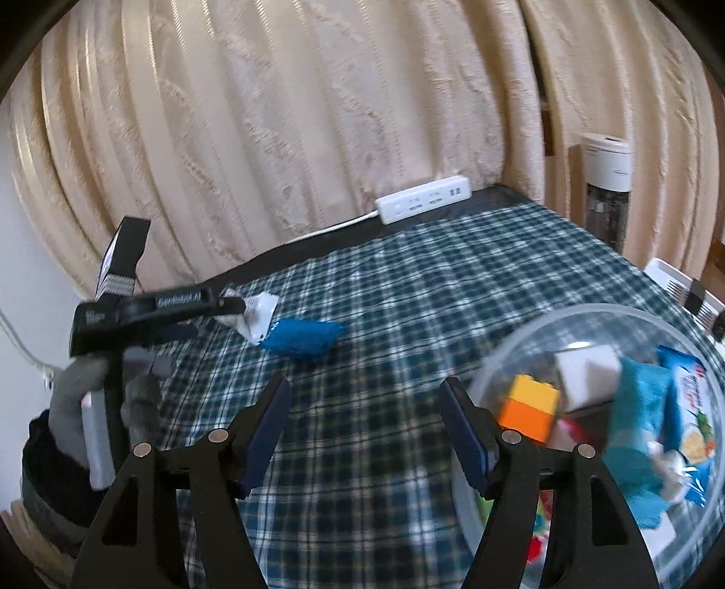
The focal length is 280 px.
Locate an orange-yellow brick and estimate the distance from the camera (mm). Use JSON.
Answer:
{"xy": [533, 401], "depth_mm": 138}

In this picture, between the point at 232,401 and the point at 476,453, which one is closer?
the point at 476,453

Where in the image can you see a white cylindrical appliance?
(607, 190)

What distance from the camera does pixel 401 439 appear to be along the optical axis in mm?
183

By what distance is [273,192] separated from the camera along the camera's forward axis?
467mm

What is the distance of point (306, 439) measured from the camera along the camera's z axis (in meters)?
0.20

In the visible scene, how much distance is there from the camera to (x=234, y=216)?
1.609 feet

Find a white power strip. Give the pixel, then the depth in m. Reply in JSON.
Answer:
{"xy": [424, 200], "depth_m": 0.476}

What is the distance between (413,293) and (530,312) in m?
0.13

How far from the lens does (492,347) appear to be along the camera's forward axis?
218 mm

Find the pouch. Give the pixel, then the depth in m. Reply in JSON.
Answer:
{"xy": [302, 338], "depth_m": 0.276}

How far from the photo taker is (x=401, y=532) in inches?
5.11

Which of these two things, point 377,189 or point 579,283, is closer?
point 579,283

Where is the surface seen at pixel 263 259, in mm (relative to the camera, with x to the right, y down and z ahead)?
(-201, -95, 532)

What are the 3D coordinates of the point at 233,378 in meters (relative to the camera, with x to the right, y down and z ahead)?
(-0.150, 0.083, 0.290)

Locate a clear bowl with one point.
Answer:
(508, 358)

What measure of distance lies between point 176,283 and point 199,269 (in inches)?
3.18

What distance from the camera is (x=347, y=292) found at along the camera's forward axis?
35.5 cm

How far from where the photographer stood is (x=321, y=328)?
0.917ft

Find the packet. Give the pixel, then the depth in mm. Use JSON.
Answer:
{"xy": [258, 315], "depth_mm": 331}

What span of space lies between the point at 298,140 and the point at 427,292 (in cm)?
34.9

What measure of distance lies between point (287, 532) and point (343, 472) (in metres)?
0.06

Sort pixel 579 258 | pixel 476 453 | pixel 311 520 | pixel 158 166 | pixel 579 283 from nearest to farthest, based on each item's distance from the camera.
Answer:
pixel 476 453 < pixel 311 520 < pixel 579 283 < pixel 579 258 < pixel 158 166
